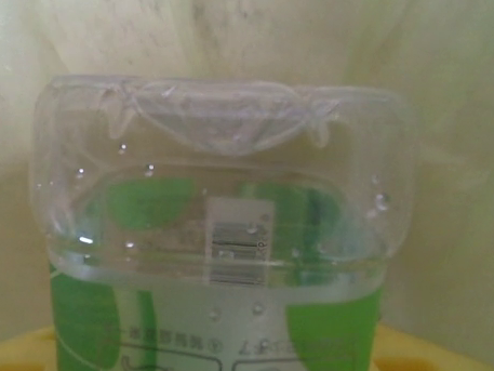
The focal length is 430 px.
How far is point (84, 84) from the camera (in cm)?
14.3
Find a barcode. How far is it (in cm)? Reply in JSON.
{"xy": [240, 243], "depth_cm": 6.1}
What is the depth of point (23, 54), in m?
0.140
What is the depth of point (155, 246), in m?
0.061
